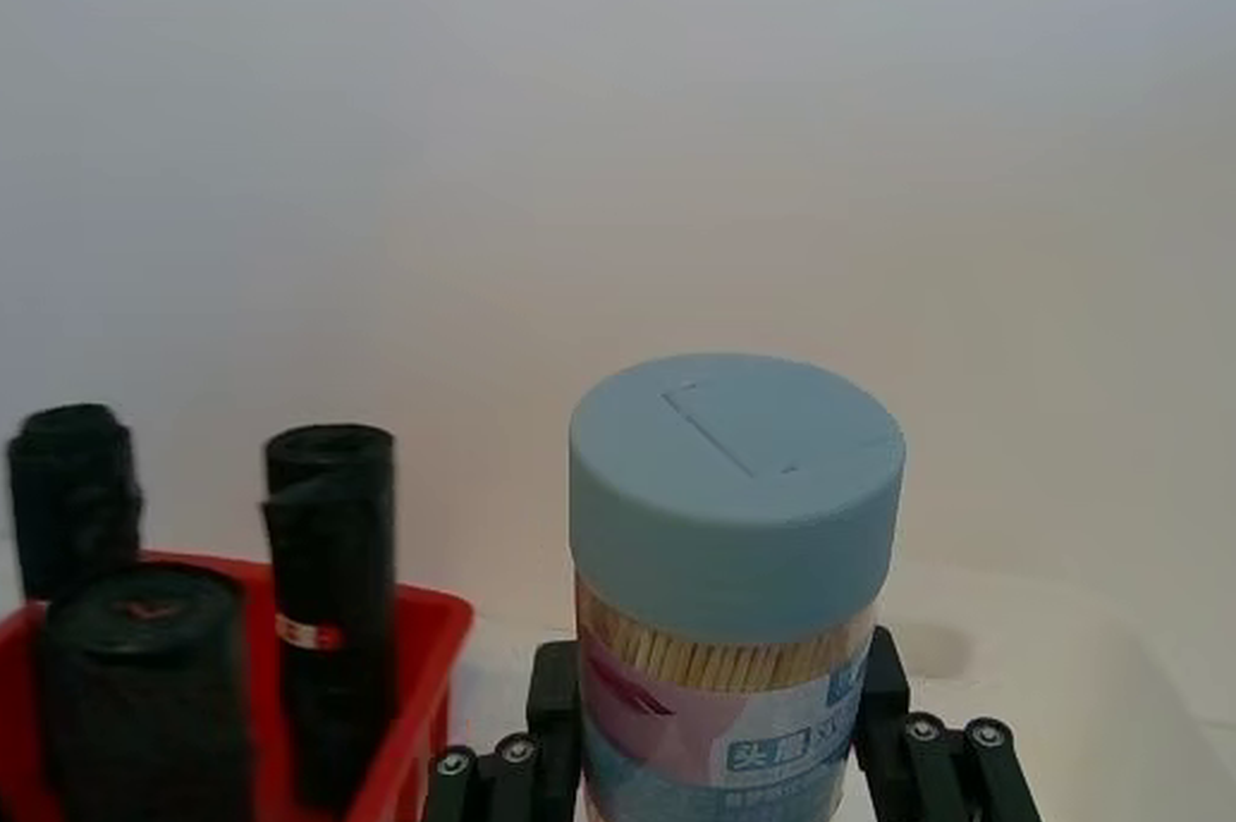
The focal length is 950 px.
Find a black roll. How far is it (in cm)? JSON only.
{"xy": [326, 471], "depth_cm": 33.8}
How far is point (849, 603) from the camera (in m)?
0.119
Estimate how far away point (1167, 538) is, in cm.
50.1
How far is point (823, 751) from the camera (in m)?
0.133
